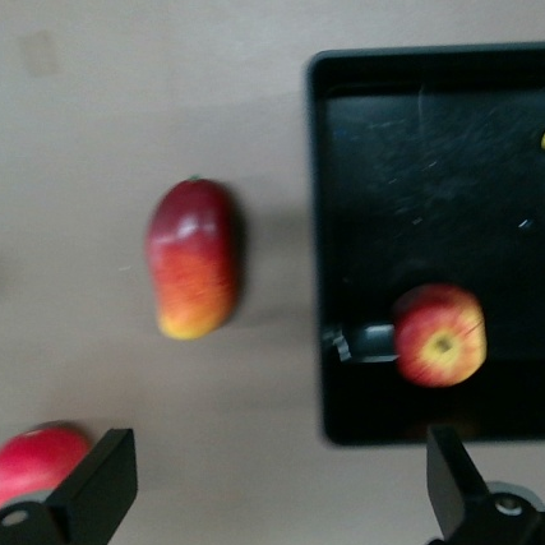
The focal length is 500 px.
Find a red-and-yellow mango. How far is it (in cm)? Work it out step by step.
Location: (194, 259)
Endpoints: (184, 181), (200, 336)
Span in the image = sqrt((200 - 184)^2 + (336 - 181)^2) = 156 px
Physical span ≈ 11.2 cm
Depth = focal length * physical span / span in the image = 500 * 11.2 / 156 = 35.9 cm
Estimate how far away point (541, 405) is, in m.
0.346
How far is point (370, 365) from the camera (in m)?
0.408
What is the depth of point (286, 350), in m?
0.410
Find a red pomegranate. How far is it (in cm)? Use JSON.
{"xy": [28, 466], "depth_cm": 38.3}
